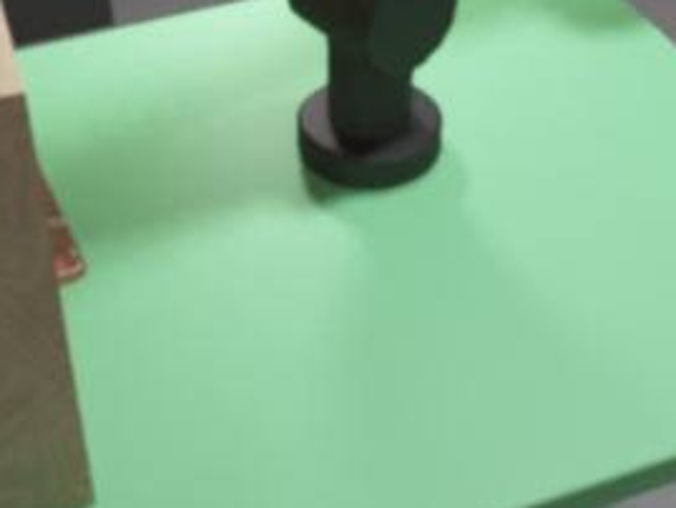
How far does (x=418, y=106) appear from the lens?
1145 mm

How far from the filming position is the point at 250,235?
3.543 feet

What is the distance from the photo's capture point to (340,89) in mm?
1090

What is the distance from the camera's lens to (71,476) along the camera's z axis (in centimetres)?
86.7

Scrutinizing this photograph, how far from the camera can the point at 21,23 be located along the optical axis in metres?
2.41

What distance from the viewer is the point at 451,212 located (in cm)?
109.9

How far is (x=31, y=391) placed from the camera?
2.657 ft

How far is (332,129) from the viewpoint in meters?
1.12
